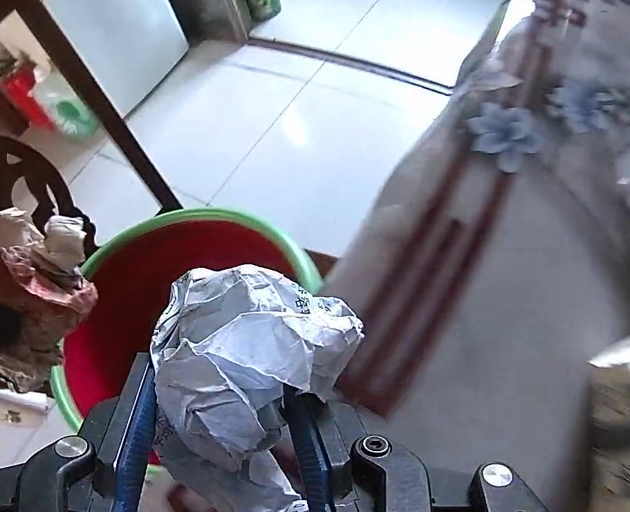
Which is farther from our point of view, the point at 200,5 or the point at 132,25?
the point at 200,5

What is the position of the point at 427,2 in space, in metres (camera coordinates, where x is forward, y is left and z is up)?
(1.643, -0.574, 1.125)

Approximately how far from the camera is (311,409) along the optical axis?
0.320ft

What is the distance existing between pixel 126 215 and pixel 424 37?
4.353 feet

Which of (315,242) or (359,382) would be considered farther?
(315,242)

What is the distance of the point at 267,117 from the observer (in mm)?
1388

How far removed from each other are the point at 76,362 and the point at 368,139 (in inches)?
44.44

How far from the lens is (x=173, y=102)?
59.20 inches

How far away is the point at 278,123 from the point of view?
1370mm

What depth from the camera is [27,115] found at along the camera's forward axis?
1529 millimetres

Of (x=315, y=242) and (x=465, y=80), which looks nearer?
(x=465, y=80)

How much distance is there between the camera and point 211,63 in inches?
62.58

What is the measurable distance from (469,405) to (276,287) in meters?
0.141

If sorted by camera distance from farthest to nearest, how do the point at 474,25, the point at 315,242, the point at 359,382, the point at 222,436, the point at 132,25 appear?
the point at 474,25
the point at 132,25
the point at 315,242
the point at 359,382
the point at 222,436

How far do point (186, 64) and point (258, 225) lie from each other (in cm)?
155.6

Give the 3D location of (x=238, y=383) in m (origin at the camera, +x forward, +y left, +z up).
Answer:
(0.099, 0.018, -0.031)

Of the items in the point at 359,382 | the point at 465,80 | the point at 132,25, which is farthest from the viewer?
the point at 132,25

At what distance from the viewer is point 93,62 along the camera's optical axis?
49.24 inches

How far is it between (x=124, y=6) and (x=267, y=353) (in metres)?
1.613

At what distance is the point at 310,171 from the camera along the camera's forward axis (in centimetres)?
125.8

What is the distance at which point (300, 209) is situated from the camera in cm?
119.8

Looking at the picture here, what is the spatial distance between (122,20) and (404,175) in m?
1.471

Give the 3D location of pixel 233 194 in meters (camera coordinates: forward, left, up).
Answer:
(1.256, 0.244, 0.187)
